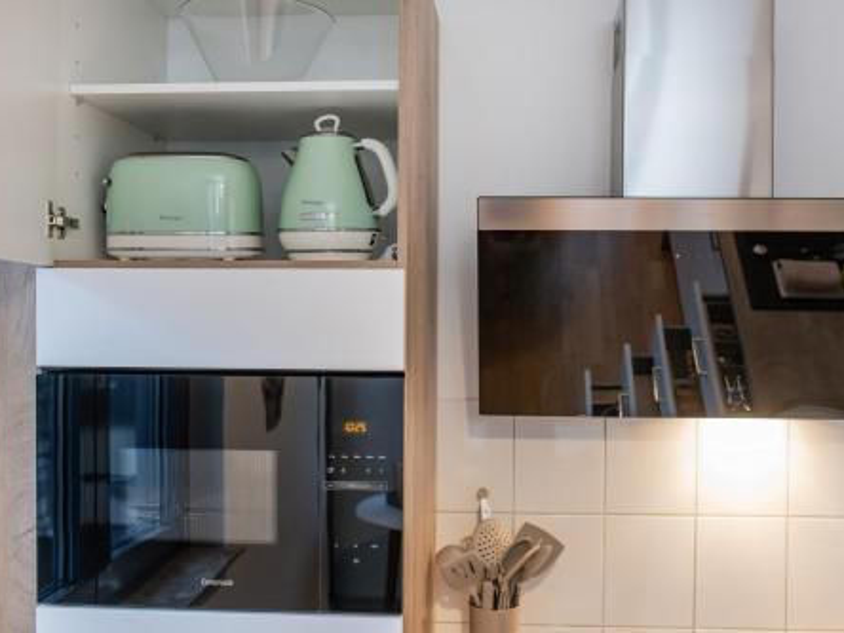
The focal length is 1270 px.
Question: What's the camera's distance to the white shelf at (246, 107) in m? Reply in plain English.
Answer: The camera is separated from the white shelf at (246, 107) by 2.22 meters.

Question: Report the depth value at the green electric kettle at (333, 196). [m] Reply in plain English.
Answer: The distance between the lens and the green electric kettle at (333, 196) is 2.13 meters.

Question: how far away is the built-in oven at (219, 491) from the white shelf at (246, 107)
[m] Reply in plain English.
Answer: The distance of the white shelf at (246, 107) from the built-in oven at (219, 491) is about 0.66 meters.

Question: Given pixel (576, 113) and pixel (56, 153), return the one farther from the camera. Reply in plain English.
Answer: Between pixel (576, 113) and pixel (56, 153), the one lying at greater depth is pixel (576, 113).

Question: Quick one: depth of the built-in oven at (219, 491) in m? Reply in plain English.
Answer: By my estimate, the built-in oven at (219, 491) is 2.11 meters from the camera.

Question: how far is it pixel (576, 113) to the green electric kettle at (333, 196)
[m] Reply in plain English.
Answer: From pixel (576, 113) to the green electric kettle at (333, 196) it is 0.62 meters.

